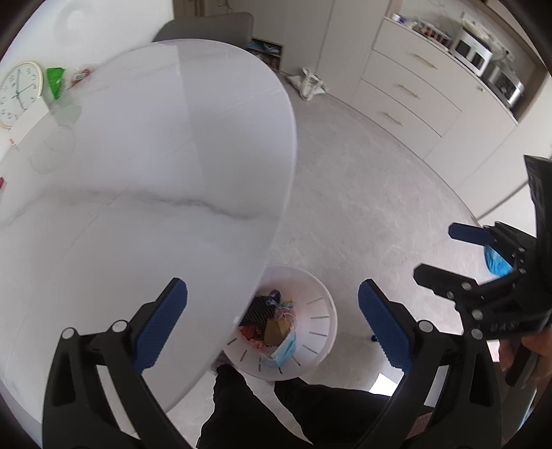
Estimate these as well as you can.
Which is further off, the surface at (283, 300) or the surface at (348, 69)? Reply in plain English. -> The surface at (348, 69), I'd say.
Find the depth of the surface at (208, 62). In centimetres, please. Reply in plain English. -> I'd say 40.6 centimeters.
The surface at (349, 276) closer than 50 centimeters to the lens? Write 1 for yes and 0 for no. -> 0
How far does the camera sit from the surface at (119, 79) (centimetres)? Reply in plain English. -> The camera is 37.9 centimeters from the surface at (119, 79).
